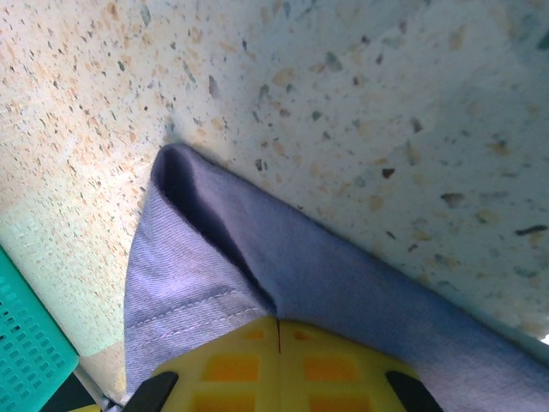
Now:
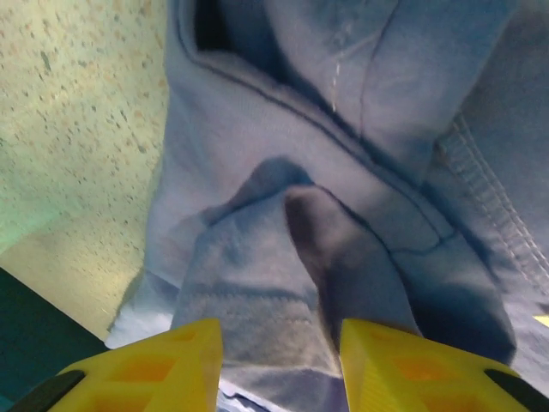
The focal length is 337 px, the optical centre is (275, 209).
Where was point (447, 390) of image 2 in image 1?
on the gripper
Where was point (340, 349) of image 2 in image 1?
moved
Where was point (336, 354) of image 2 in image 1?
moved
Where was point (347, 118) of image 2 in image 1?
moved
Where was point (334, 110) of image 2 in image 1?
moved
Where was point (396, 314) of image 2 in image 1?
moved
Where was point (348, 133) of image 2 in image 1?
moved
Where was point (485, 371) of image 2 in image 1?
on the gripper
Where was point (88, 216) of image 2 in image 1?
out of view
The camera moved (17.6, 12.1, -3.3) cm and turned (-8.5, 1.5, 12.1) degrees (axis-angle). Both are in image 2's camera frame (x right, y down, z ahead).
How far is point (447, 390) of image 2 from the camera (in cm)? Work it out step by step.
Same point in image 1: it moves with the camera, so can't triangulate
Estimated depth ≈ 5.7 cm
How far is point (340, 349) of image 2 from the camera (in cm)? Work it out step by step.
Same point in image 1: it moved, so can't triangulate
Estimated depth ≈ 9.5 cm
